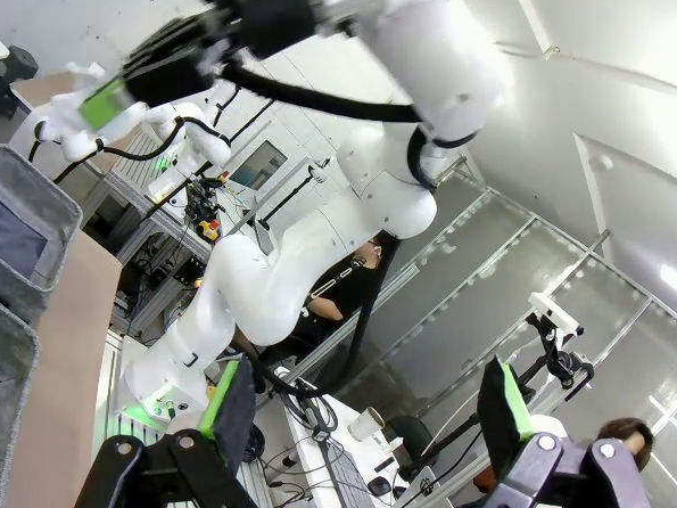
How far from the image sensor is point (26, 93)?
1.26 metres

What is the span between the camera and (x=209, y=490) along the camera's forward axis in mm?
80

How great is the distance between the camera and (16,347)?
1.250ft

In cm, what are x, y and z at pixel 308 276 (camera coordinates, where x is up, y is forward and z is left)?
(-3.8, 71.4, 5.1)

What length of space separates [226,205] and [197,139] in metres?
0.88

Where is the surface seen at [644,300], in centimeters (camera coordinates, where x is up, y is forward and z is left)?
(-27.3, 209.6, -193.2)

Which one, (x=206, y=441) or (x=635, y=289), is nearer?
(x=206, y=441)

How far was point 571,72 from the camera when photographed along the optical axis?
5.715 feet

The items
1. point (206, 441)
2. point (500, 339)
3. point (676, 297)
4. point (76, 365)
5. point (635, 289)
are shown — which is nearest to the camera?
point (206, 441)

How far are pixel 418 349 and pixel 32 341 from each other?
9.401ft

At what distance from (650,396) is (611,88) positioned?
5.482ft

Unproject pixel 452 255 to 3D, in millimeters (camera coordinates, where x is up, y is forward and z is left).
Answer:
(-11, 3385, -955)

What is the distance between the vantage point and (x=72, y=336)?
548 mm

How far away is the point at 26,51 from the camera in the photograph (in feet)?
7.07

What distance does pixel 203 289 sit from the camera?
785mm

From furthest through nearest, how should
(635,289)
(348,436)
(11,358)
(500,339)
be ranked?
(500,339)
(635,289)
(348,436)
(11,358)

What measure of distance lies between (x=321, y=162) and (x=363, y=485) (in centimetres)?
268.9

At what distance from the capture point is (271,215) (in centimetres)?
300.8

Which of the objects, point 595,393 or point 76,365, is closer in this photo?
point 76,365

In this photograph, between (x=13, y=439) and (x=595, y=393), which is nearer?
(x=13, y=439)

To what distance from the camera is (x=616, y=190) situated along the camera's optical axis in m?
2.03

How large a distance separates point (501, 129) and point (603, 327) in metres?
1.60

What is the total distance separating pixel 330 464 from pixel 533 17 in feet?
6.95
